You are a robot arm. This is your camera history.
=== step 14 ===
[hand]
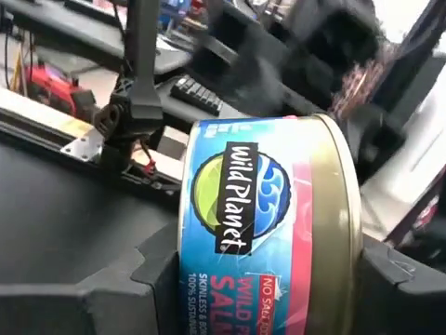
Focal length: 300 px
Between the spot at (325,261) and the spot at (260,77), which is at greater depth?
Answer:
The spot at (260,77).
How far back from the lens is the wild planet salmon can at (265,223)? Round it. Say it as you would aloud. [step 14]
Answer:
Three inches.
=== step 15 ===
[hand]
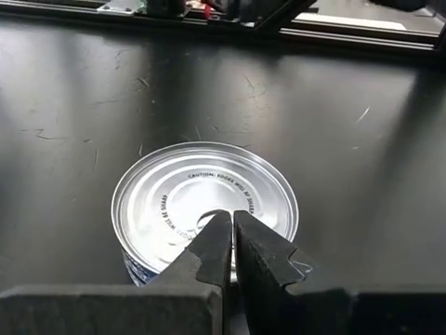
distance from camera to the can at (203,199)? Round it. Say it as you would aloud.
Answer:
Five inches.
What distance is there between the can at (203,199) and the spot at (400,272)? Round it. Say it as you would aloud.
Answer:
Four inches.
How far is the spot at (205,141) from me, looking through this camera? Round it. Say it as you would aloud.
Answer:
Nine inches.
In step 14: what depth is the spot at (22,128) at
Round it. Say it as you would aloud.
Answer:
Twenty-one inches.
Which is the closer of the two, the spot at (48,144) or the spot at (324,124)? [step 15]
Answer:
The spot at (48,144).
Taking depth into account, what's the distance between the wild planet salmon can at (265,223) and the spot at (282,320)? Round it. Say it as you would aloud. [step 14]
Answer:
One inch.
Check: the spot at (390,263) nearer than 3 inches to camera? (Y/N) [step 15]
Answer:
N.
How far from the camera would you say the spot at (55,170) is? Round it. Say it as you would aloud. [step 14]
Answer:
Twenty inches.
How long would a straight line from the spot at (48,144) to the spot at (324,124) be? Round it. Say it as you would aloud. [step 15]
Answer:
Nine inches.
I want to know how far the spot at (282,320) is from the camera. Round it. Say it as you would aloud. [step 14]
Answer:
Three inches.
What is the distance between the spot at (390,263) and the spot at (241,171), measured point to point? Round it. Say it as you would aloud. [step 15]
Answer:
Four inches.
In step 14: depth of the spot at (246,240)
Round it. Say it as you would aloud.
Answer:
Three inches.
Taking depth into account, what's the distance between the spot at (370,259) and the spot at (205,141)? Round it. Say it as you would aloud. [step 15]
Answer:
Five inches.
